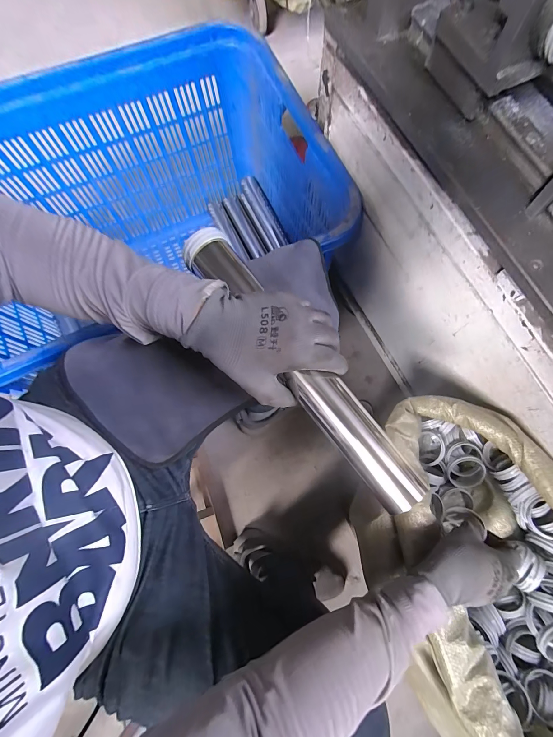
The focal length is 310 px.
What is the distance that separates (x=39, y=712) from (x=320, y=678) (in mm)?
209

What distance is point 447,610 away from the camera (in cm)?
28.3

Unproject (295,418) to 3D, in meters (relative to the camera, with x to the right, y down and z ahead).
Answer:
(0.064, 0.157, 0.861)

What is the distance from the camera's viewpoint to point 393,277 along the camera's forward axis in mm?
619

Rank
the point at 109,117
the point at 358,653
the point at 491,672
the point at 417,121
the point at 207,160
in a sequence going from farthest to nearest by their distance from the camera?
the point at 207,160, the point at 109,117, the point at 417,121, the point at 491,672, the point at 358,653

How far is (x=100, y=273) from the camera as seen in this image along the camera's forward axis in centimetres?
32.2

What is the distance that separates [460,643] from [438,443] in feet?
0.94

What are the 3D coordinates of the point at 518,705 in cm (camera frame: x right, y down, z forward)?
(32.8, 45.7, 32.0)

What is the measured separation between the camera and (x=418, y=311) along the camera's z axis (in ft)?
1.89

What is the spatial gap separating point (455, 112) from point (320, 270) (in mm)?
273

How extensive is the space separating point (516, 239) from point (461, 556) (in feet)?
1.29

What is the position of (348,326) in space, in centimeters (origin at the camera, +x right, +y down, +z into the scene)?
(22.5, -10.8, 91.3)

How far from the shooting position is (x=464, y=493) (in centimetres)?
47.2

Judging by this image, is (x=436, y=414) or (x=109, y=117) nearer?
(x=436, y=414)

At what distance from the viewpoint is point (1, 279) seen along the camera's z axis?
0.32 metres

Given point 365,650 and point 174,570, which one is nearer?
point 365,650

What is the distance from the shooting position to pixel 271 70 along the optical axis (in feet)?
2.33

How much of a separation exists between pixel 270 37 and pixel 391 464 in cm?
150.9

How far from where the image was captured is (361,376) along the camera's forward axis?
2.796 ft

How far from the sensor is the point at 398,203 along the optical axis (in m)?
0.52

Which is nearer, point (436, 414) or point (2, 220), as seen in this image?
point (2, 220)

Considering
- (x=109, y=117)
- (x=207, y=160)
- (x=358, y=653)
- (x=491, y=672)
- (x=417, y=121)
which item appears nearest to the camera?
(x=358, y=653)

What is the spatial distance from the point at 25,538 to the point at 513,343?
1.902 ft
